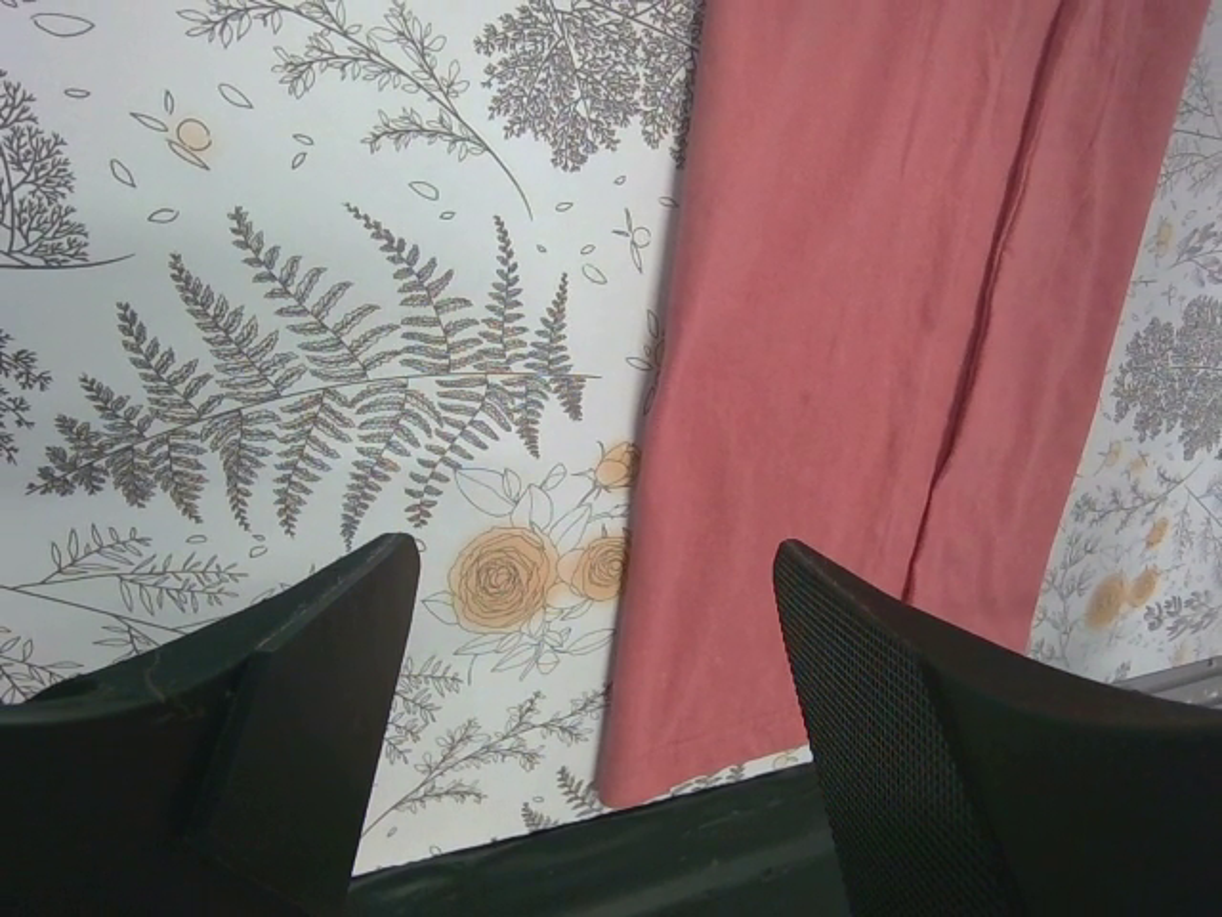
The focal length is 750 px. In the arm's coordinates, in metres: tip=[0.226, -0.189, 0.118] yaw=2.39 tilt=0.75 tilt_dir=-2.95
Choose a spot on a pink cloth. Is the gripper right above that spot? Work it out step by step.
Pink cloth: at (923, 176)
Spot straight below the gripper: (436, 440)
Error right in the image: about 0.195 m
Error up in the image: about 0.085 m
Image right, in the arm's axes = (cos(yaw), sin(yaw)) = (cos(2.39), sin(2.39)) = (-0.731, 0.683)
Image up, in the arm's axes = (-sin(yaw), cos(yaw)) = (-0.683, -0.731)
Move = error right * image right + error up * image up = 0.195 * (-0.731, 0.683) + 0.085 * (-0.683, -0.731) = (-0.201, 0.071) m
Goal = tip + move = (0.226, -0.189) + (-0.201, 0.071) = (0.025, -0.118) m
Length of the move = sqrt((-0.201)^2 + 0.071^2) = 0.213 m
Lined up (within 0.02 m)? 0.213 >= 0.02, so no
